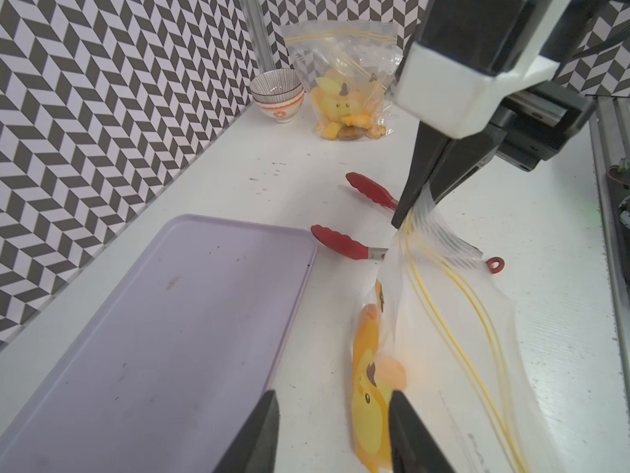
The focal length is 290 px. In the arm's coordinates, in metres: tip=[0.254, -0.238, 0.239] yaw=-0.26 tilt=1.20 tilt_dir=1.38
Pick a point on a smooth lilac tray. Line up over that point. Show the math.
Smooth lilac tray: at (145, 402)
Going straight down, the gripper lands at: (355, 458)
Offset right in the image ≈ -0.224 m
Offset up in the image ≈ 0.049 m
Image right, in the arm's axes = (cos(yaw), sin(yaw)) = (cos(-0.26), sin(-0.26)) = (0.966, -0.257)
Image up, in the arm's axes = (-sin(yaw), cos(yaw)) = (0.257, 0.966)
Move = offset right · image right + offset up · image up = -0.224 · (0.966, -0.257) + 0.049 · (0.257, 0.966) = (-0.204, 0.105) m
New position = tip + move = (0.254, -0.238) + (-0.204, 0.105) = (0.050, -0.133) m
Length of the move = √((-0.204)² + 0.105²) = 0.229 m
Lined up already (within 0.02 m)? 0.229 ≥ 0.02, so no
